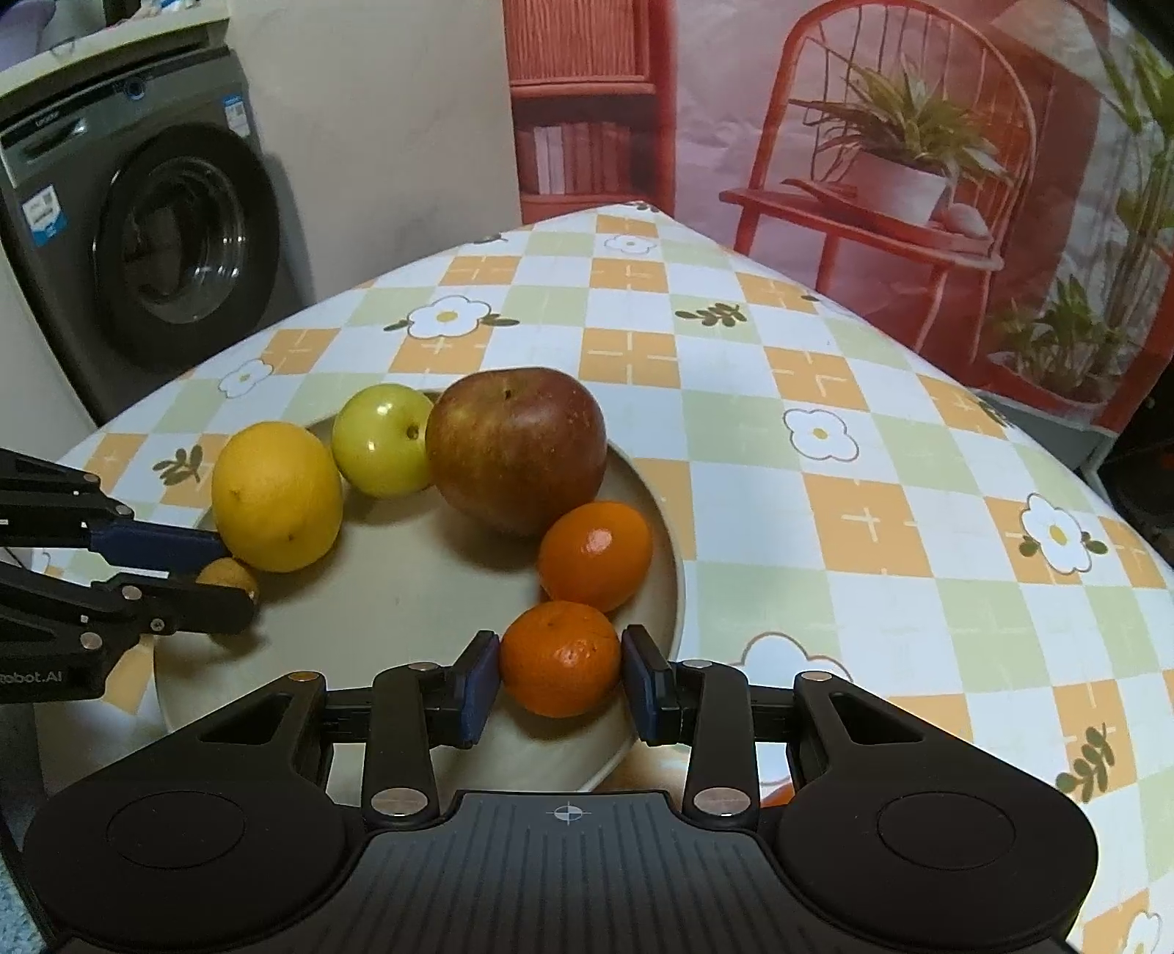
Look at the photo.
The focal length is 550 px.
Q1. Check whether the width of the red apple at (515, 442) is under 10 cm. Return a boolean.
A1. True

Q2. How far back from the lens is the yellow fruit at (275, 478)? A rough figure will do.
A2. 17 cm

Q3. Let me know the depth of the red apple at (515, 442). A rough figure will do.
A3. 17 cm

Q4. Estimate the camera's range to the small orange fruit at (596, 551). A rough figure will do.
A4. 17 cm

